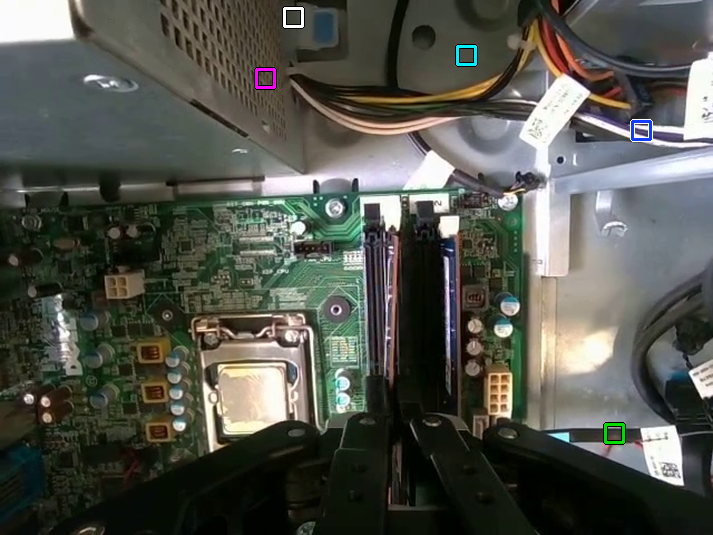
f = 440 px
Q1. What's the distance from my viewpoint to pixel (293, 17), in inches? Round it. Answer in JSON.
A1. {"answer_in": 7}

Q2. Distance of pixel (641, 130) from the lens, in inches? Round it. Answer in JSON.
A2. {"answer_in": 6}

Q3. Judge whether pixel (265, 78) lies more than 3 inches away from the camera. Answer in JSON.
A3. {"answer": true}

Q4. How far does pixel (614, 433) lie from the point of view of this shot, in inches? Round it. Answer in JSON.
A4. {"answer_in": 7}

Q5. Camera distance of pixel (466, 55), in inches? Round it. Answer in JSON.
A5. {"answer_in": 7}

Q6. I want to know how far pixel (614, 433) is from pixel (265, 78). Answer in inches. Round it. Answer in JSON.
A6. {"answer_in": 8}

